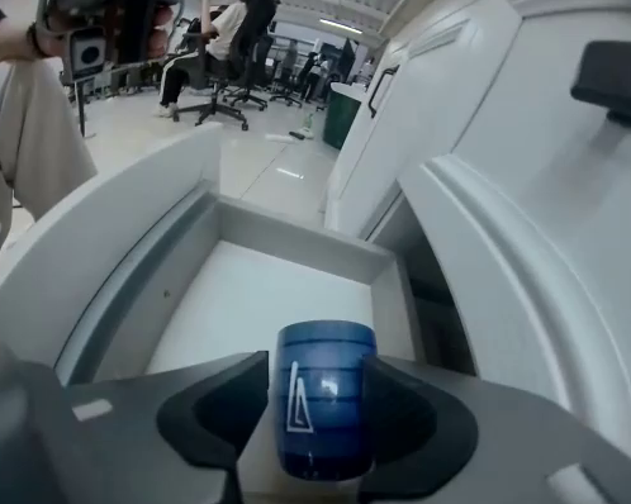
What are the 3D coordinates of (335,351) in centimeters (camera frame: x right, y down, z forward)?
(1.0, 5.1, 9.1)

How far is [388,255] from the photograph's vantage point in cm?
22.7

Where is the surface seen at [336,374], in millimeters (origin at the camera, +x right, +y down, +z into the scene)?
(10, 61, 84)

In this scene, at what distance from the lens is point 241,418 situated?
0.060 meters

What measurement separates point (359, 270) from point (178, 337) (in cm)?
21.3

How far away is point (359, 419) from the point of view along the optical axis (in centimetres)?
7.6

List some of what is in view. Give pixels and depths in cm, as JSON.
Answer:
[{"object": "blue cup", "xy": [325, 394], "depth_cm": 8.0}]

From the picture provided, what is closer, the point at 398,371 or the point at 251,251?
the point at 398,371

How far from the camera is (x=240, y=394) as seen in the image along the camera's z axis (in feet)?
0.202

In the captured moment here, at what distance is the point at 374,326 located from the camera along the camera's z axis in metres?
0.211

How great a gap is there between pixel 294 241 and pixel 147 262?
0.485 ft

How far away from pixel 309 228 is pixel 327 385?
0.534ft

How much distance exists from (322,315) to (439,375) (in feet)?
0.507

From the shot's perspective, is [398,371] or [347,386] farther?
[347,386]

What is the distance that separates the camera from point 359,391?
83mm

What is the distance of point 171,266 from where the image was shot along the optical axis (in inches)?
5.66

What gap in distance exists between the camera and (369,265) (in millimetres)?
234
